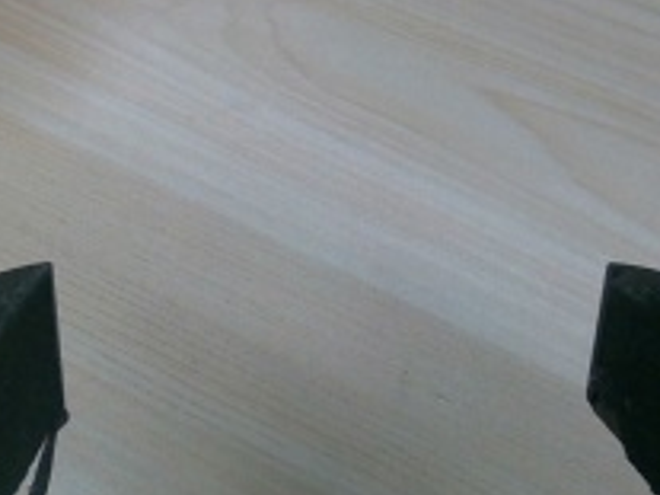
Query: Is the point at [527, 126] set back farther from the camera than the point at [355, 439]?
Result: yes
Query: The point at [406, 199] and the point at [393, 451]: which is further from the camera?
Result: the point at [406, 199]
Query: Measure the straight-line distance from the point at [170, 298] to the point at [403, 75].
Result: approx. 9.4 cm
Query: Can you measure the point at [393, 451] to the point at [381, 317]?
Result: approx. 3.3 cm
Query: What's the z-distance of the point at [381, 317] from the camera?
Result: approx. 17.6 cm
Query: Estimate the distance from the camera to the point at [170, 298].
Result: approx. 17.4 cm
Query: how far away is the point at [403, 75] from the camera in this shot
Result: approx. 20.6 cm
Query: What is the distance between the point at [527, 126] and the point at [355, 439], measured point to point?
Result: approx. 10.1 cm
